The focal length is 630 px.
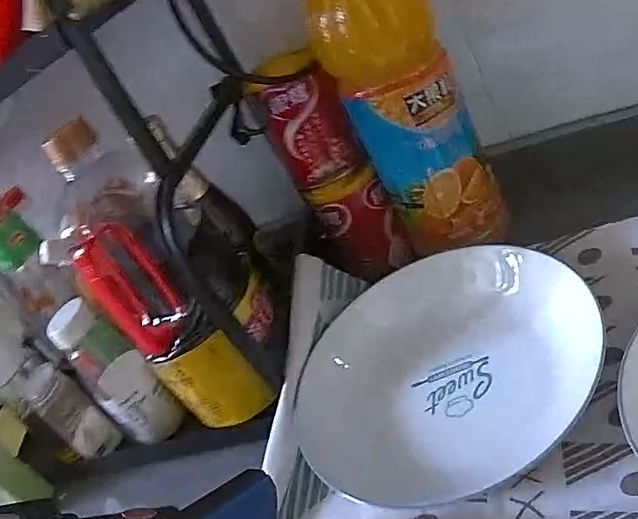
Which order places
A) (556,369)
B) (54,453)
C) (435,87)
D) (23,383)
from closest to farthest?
(556,369) → (435,87) → (23,383) → (54,453)

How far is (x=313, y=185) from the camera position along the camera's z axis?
1.647 feet

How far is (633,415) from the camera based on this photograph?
29.2cm

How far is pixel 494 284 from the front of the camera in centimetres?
43.3

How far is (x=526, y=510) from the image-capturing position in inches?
12.32

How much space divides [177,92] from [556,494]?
1.419 feet

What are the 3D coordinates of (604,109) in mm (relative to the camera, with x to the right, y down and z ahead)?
(239, -135, 490)

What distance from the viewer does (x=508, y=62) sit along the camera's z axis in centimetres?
48.3

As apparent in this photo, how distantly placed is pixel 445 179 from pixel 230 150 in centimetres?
18.9

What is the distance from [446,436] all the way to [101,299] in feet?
0.80

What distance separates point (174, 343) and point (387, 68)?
0.764 feet

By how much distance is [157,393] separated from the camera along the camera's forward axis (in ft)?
1.67

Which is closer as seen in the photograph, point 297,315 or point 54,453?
point 297,315

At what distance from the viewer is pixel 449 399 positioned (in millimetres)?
402

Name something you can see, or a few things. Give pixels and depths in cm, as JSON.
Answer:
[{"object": "black rack", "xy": [109, 87], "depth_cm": 34.5}, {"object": "orange juice bottle", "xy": [398, 82], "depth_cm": 41.3}]

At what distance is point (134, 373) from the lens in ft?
1.63

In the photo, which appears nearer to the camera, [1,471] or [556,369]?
[556,369]

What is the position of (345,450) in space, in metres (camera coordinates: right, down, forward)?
(0.015, 0.123, 0.396)
